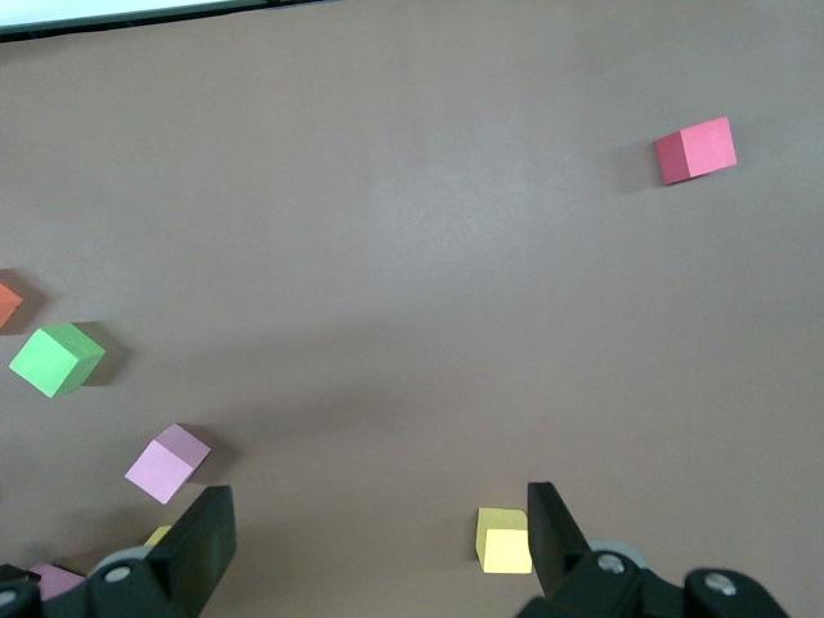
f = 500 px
the green block seen at x=56, y=358 grip opening: 0.080 m
the red block seen at x=695, y=149 distance from viewpoint: 0.601 m
